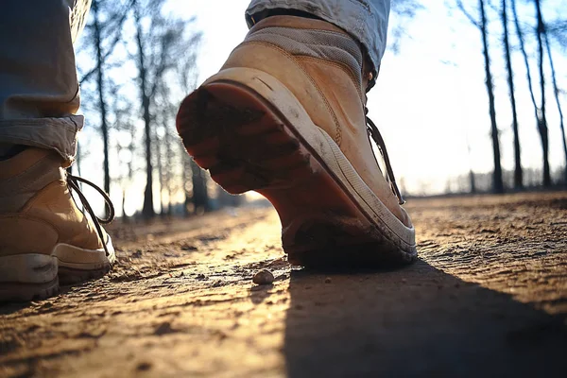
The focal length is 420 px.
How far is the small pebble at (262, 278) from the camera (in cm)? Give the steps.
Opposite edges: (252, 278), (274, 278)
Real size ≈ 5.6 cm
Apparent size = 274 − 252 = 22 px
Distance from the camera = focal length × real size ÷ apparent size = 420 × 5.6 ÷ 22 = 106.9 cm
